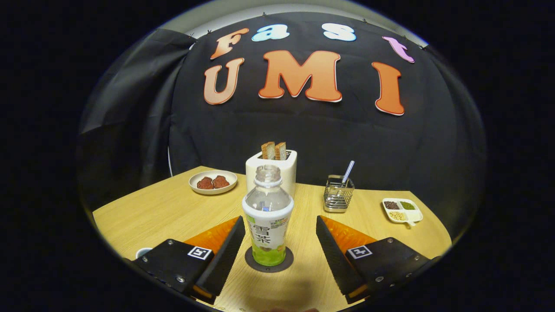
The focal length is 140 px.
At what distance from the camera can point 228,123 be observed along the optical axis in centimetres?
60.2

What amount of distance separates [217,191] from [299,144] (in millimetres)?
342

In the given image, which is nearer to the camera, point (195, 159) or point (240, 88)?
point (240, 88)

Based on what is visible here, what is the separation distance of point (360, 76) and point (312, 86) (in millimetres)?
211

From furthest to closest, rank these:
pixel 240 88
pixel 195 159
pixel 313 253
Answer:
pixel 195 159, pixel 240 88, pixel 313 253

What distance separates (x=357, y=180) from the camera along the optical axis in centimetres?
49.2

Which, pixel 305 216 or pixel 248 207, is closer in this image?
pixel 248 207

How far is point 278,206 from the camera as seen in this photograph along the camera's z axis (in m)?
0.12

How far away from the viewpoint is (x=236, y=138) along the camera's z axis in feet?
1.99

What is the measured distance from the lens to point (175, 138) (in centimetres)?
70.9

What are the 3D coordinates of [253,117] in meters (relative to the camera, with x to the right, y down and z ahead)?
(-0.117, -0.211, 0.560)

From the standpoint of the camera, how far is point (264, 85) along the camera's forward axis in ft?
1.68

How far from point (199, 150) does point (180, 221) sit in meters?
0.58

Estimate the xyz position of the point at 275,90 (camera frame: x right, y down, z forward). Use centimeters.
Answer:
(-2.2, -32.6, 50.4)

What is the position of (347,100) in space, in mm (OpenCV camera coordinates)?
(247, -260, 437)

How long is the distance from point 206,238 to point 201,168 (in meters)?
0.61

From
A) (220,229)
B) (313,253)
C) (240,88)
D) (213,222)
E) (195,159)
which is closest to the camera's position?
(220,229)

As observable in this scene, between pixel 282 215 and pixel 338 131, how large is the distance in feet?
1.48

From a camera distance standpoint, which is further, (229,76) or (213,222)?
(229,76)

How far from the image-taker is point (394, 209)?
0.26 meters

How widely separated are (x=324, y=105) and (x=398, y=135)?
32.7cm

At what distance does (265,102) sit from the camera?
529 mm

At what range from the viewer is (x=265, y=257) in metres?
0.14
